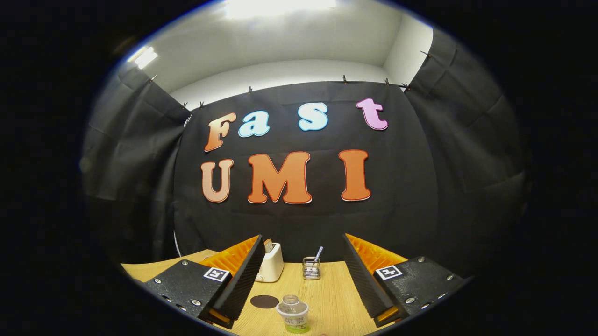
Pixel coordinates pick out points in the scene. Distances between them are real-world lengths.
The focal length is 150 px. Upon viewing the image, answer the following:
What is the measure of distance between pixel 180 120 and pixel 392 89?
2.102 metres

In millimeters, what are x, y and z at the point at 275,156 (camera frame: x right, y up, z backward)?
(-149, 111, -843)

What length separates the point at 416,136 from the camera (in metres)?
0.749

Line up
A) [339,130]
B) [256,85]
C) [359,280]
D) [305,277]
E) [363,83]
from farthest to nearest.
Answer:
1. [256,85]
2. [363,83]
3. [339,130]
4. [305,277]
5. [359,280]

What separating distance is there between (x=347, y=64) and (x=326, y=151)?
1582 millimetres

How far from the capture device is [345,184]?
29.27 inches

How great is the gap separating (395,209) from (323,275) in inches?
20.05

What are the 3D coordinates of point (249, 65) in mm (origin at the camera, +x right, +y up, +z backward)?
(-741, 1754, -1515)

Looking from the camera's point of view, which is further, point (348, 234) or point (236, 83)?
point (236, 83)

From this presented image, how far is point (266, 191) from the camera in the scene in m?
0.800

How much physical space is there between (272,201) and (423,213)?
844 mm

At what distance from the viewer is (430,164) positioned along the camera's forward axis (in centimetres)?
68.3

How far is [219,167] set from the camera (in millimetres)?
921

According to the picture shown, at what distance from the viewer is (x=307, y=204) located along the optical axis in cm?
74.8

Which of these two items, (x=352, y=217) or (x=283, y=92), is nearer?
(x=352, y=217)

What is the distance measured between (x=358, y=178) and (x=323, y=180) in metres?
0.182

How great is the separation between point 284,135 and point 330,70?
120.3cm

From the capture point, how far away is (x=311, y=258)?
2.121 feet

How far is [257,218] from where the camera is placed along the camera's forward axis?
775 millimetres

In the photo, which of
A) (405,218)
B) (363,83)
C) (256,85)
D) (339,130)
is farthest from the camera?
(256,85)

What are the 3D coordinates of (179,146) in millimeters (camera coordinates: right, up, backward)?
(-1190, 306, -1101)

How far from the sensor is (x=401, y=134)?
77.0cm
